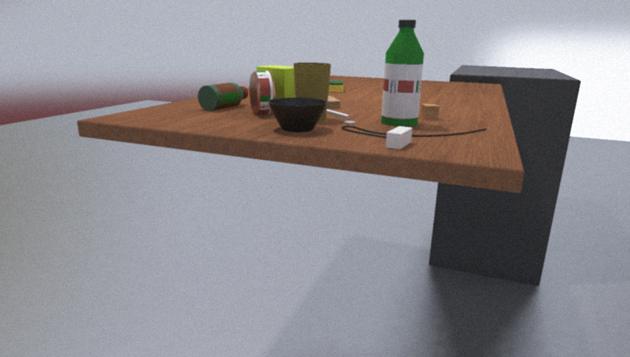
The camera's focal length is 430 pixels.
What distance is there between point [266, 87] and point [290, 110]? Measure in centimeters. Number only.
16.1
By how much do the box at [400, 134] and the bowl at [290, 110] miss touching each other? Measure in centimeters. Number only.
12.8
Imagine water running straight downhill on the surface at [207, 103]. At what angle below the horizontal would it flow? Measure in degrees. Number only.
90
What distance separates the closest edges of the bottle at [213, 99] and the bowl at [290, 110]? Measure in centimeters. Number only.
18.2
